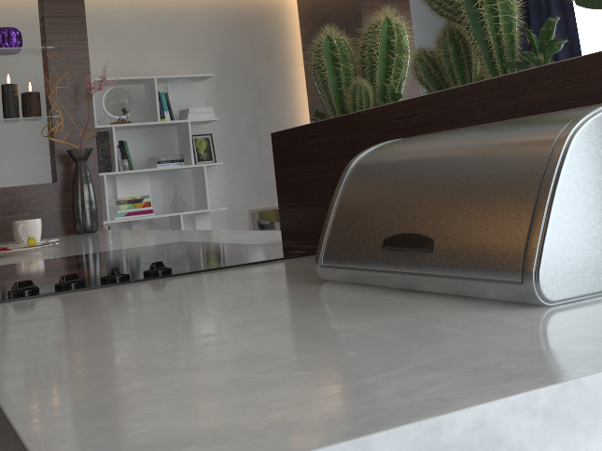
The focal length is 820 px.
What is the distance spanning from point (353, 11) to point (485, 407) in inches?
242

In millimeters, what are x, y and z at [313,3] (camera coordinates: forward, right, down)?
(6811, 104, -1878)

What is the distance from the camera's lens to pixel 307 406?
41 cm

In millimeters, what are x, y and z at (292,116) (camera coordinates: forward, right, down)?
(7186, -74, -959)

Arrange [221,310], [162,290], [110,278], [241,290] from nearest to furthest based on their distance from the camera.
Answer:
[221,310] → [241,290] → [162,290] → [110,278]

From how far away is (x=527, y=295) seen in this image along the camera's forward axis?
608 millimetres

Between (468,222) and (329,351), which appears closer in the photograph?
(329,351)

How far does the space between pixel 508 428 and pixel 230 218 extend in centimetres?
657

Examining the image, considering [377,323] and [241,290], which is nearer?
[377,323]

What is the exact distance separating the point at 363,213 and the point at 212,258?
1.76ft

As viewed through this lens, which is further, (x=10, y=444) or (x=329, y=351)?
(x=329, y=351)

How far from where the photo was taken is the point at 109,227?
6.24m

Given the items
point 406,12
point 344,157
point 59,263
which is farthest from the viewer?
point 406,12

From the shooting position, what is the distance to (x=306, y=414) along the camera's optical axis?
0.40 m

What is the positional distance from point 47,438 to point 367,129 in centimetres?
85

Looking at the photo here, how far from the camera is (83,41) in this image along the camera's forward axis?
11.3 feet

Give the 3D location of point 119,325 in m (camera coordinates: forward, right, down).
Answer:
(0.74, -0.16, 0.09)

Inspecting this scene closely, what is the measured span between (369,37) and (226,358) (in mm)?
910

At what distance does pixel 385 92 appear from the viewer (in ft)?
4.39

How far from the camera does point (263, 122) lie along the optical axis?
706 cm

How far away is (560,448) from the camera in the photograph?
0.40 metres

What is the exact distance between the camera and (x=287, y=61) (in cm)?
716

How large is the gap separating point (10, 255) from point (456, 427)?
1995 millimetres
